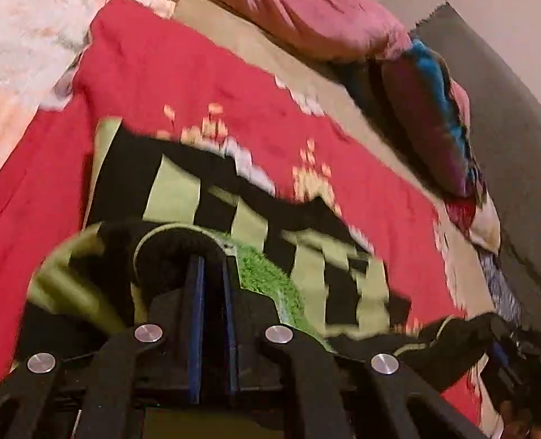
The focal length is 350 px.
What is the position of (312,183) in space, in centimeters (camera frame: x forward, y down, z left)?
(48.2, -5.0, -5.9)

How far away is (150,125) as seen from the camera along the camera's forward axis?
315 millimetres

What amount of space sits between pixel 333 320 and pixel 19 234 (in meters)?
0.290

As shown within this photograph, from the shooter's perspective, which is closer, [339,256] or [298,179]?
[339,256]

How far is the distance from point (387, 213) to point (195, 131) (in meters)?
0.408

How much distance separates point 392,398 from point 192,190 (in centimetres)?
24.0

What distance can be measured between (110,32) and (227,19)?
1.305 feet

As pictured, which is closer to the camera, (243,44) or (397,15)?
(243,44)

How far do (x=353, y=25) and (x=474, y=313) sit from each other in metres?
0.807

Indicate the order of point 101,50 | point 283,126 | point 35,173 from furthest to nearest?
point 283,126, point 101,50, point 35,173

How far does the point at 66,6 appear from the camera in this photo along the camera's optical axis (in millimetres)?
317

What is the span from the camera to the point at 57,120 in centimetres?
23.7

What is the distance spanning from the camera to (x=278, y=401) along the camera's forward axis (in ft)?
0.223

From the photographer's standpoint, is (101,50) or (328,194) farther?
(328,194)

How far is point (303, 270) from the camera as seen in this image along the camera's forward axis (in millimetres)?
353

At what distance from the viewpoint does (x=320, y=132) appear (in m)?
0.574

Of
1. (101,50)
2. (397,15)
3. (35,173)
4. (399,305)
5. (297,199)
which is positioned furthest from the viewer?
(397,15)

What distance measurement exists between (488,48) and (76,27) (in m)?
2.060

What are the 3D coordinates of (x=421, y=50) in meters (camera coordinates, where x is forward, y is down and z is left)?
(0.713, -0.394, -0.388)

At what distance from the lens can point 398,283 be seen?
1.720 feet

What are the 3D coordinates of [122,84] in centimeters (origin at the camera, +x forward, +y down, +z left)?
(29.4, -13.1, 14.2)

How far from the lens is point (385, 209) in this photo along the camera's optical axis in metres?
0.617
